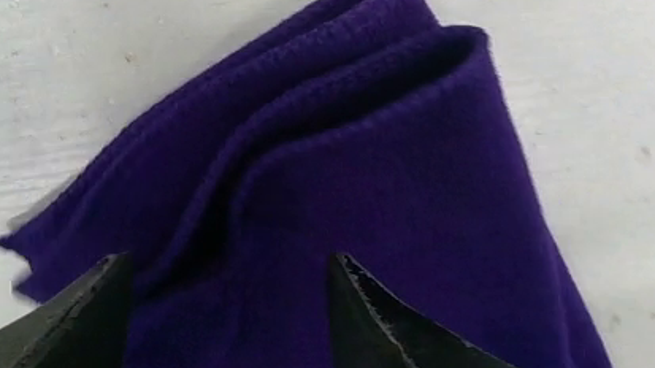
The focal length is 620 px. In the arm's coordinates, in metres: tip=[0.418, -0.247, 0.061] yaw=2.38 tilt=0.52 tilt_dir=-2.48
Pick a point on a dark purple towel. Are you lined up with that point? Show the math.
Dark purple towel: at (354, 134)
Going straight down, the gripper lands at: (225, 212)
Offset right in the picture ≈ 0.035 m
Offset up in the picture ≈ 0.023 m
Picture right, in the arm's axes = (cos(yaw), sin(yaw)) = (cos(2.38), sin(2.38)) = (-0.724, 0.690)
Picture up, in the arm's axes = (-sin(yaw), cos(yaw)) = (-0.690, -0.724)
Move = offset right × picture right + offset up × picture up = 0.035 × (-0.724, 0.690) + 0.023 × (-0.690, -0.724) = (-0.041, 0.007) m
Target = tip + move = (0.418, -0.247) + (-0.041, 0.007) = (0.377, -0.240) m
Length of the move = √((-0.041)² + 0.007²) = 0.042 m
Lined up (within 0.02 m)? 0.042 ≥ 0.02, so no
